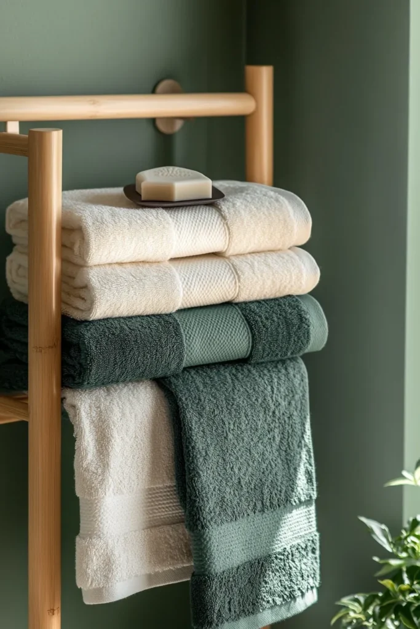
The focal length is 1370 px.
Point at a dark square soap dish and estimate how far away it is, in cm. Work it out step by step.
Location: (169, 204)
Endpoints: (124, 193), (222, 198)
Size in the image = sqrt((222 - 124)^2 + (198 - 193)^2) = 98 px
Physical size ≈ 10.8 cm
Distance from the camera = focal length * physical size / size in the image = 1370 * 10.8 / 98 = 151.0 cm
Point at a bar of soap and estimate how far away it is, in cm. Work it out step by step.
Location: (173, 184)
Endpoints: (135, 183), (211, 185)
Size in the image = sqrt((211 - 135)^2 + (185 - 183)^2) = 76 px
Physical size ≈ 8.3 cm
Distance from the camera = focal length * physical size / size in the image = 1370 * 8.3 / 76 = 149.6 cm
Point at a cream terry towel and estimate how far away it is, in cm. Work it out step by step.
Location: (173, 283)
Endpoints: (11, 290), (318, 276)
Size in the image = sqrt((318 - 11)^2 + (290 - 276)^2) = 307 px
Physical size ≈ 33.2 cm
Distance from the camera = focal length * physical size / size in the image = 1370 * 33.2 / 307 = 148.2 cm
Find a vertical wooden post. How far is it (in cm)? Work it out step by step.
Location: (260, 125)
Endpoints: (259, 182), (260, 66)
Size in the image = sqrt((260 - 259)^2 + (182 - 66)^2) = 116 px
Physical size ≈ 14.5 cm
Distance from the camera = focal length * physical size / size in the image = 1370 * 14.5 / 116 = 171.2 cm
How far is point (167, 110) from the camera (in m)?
1.608
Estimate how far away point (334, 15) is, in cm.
168.9
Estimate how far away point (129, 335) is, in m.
1.408
